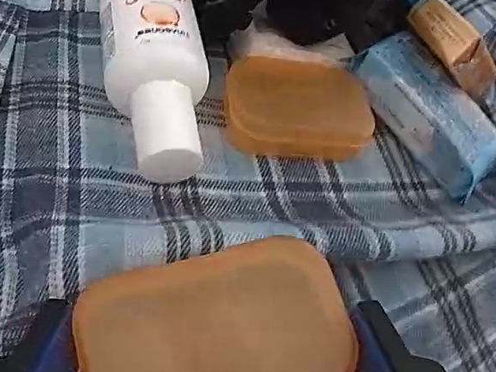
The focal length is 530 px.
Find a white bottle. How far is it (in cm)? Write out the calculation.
Location: (154, 57)
Edge pixels: (103, 78), (208, 71)
Size in pixels = √((208 - 103)² + (78 - 71)²) = 105 px
Actual size ≈ 3.8 cm
Distance = focal length · actual size / size in pixels = 530 · 3.8 / 105 = 19.2 cm
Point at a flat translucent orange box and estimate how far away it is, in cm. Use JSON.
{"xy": [213, 347], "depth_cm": 10.4}
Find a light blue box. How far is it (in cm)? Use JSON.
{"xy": [427, 117], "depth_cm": 21.1}
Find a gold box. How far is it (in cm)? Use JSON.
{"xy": [448, 31], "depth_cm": 20.9}
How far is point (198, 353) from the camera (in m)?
0.103
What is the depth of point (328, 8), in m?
0.207
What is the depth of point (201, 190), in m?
0.193
